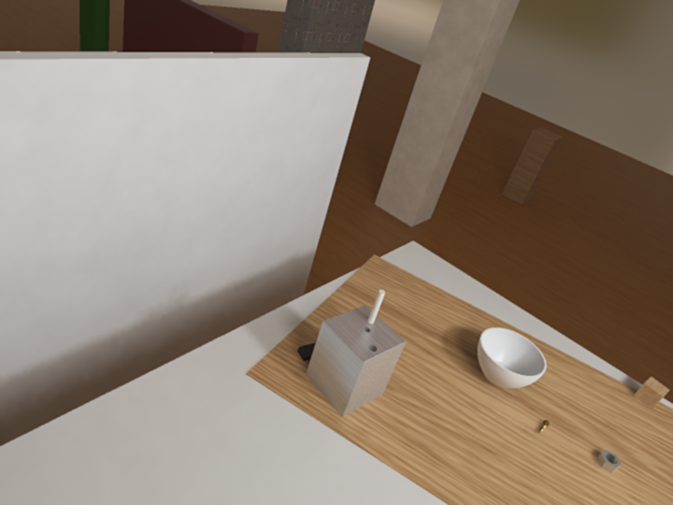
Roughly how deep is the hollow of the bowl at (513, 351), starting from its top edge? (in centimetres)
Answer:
3.8
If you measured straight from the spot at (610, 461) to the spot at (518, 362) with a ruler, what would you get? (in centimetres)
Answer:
14.3
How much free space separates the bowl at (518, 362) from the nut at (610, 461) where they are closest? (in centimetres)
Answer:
9.7
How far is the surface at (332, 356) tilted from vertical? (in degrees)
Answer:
0
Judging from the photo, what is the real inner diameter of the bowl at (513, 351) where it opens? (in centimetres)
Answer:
7.8
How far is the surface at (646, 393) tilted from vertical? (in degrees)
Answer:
0
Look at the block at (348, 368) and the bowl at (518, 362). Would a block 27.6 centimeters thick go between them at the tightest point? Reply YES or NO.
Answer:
NO.
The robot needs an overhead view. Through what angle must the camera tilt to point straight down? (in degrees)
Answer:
58
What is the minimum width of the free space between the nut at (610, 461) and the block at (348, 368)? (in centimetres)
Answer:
24.5
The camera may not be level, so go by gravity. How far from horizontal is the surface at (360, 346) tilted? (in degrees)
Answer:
0
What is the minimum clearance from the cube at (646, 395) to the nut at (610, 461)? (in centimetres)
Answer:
13.9
